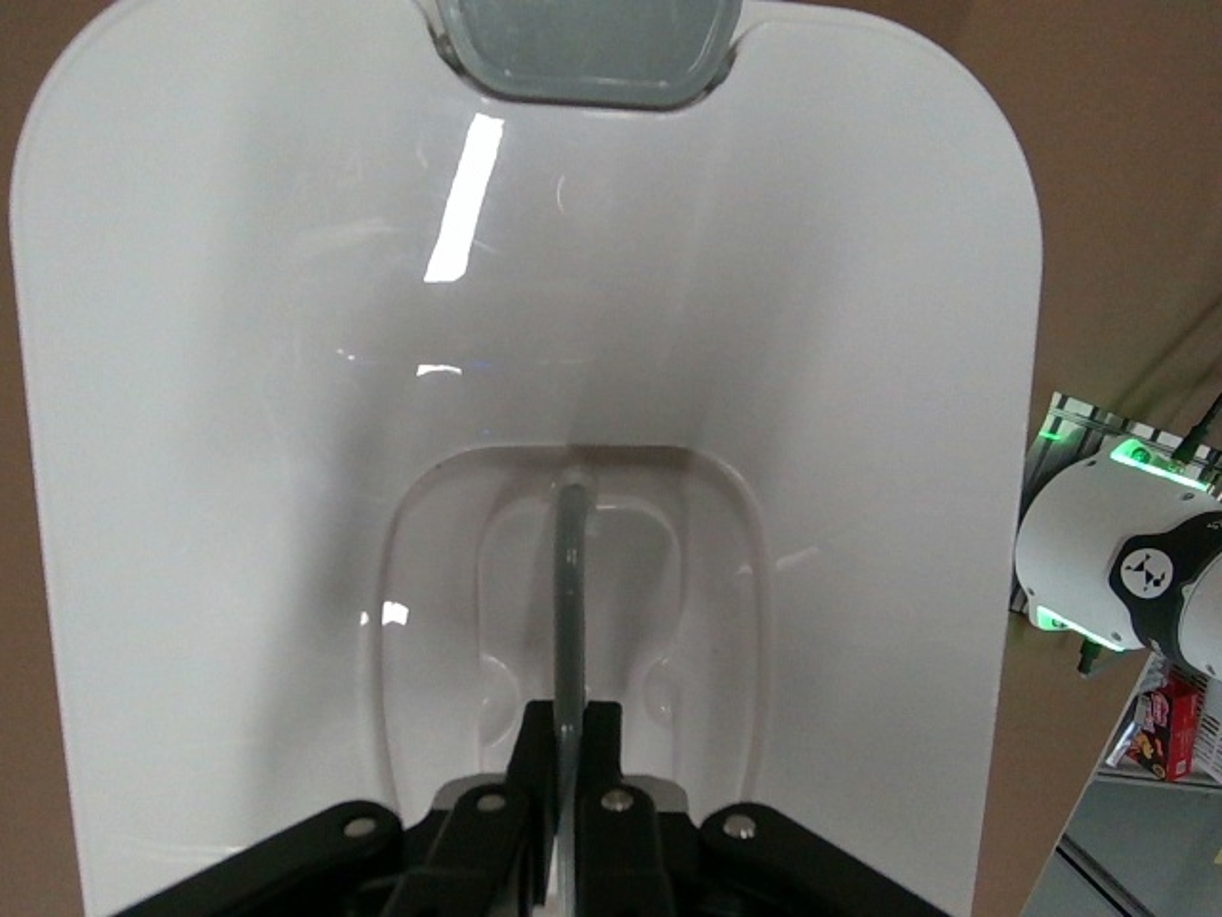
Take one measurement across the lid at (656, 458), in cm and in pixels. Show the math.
True size ≈ 24.1 cm
Edge pixels: (33, 458), (1022, 458)
Size in the image = 1022 − 33 = 989 px
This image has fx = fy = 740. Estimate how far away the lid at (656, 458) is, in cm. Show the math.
Depth = focal length × true size ÷ size in the image = 740 × 24.1 ÷ 989 = 18.0 cm
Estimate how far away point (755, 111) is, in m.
0.177
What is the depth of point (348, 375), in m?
0.188
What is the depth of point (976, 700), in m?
0.209
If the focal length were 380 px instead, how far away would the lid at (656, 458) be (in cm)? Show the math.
Depth = focal length × true size ÷ size in the image = 380 × 24.1 ÷ 989 = 9.3 cm
